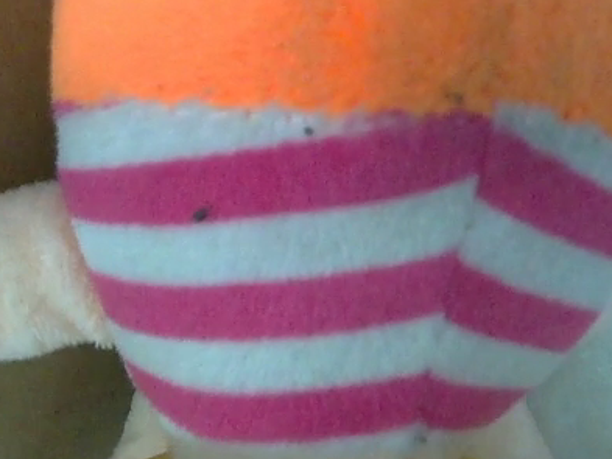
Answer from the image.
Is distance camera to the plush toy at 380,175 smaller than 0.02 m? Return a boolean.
False
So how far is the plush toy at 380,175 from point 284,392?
Roughly 0.023 m.
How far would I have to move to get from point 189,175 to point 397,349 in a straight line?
Roughly 0.025 m.
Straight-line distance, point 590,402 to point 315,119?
Roughly 0.106 m.
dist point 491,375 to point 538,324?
Roughly 0.007 m.
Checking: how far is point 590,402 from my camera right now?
Roughly 0.128 m.
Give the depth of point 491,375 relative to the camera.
Roughly 0.063 m.
